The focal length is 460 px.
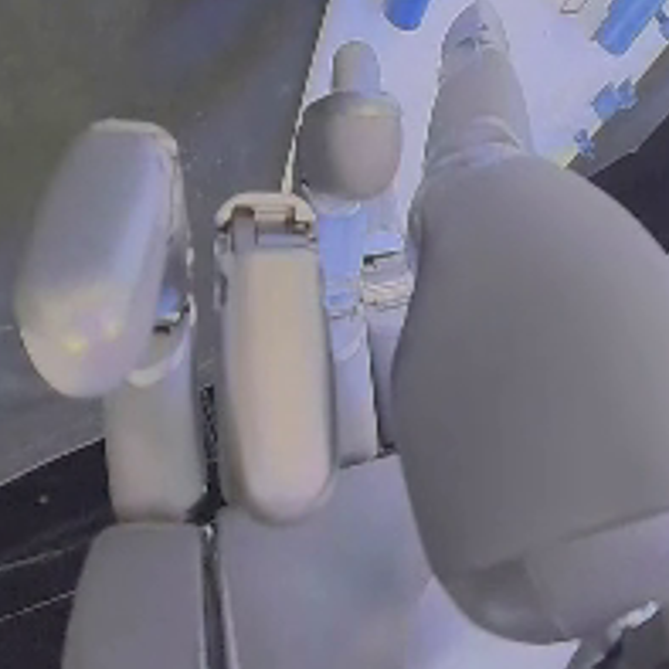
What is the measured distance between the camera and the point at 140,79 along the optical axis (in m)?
0.127

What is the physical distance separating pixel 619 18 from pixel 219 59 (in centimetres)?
19.8

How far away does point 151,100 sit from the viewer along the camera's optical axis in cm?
13.7

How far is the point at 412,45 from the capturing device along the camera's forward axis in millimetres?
163

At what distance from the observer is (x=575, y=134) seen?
1.205ft

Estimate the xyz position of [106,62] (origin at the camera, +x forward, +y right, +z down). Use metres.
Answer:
(0.116, -0.069, -0.057)

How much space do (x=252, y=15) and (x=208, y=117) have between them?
0.126 ft

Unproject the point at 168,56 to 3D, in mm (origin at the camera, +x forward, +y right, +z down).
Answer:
(125, -54, -63)

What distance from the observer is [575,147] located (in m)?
0.406

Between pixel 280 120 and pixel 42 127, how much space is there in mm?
91

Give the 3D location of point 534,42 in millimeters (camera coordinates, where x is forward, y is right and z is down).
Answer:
(199, 102, -120)

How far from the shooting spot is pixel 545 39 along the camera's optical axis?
0.658ft

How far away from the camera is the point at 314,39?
5.79 inches

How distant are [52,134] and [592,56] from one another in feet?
0.992

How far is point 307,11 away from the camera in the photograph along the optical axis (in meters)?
0.135

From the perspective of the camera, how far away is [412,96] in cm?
19.6

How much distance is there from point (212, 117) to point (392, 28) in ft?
0.235
